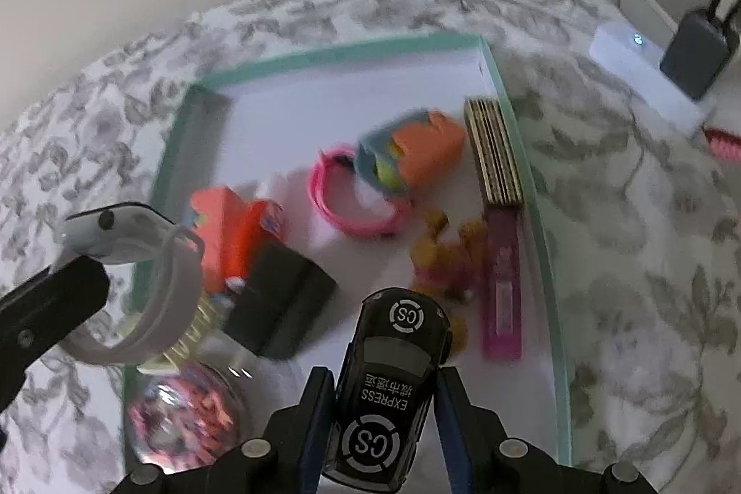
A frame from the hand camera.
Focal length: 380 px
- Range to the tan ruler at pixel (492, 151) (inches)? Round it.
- I'd estimate 8 in.
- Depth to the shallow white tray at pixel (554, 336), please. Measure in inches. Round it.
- The depth is 6 in.
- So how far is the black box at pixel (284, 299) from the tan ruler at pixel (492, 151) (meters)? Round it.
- I get 0.14 m.
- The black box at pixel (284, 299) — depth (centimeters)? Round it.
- The depth is 17 cm.
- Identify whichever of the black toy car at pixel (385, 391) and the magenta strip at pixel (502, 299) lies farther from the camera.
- The magenta strip sits farther back.
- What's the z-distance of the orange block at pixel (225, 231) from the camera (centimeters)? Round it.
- It's 21 cm away.
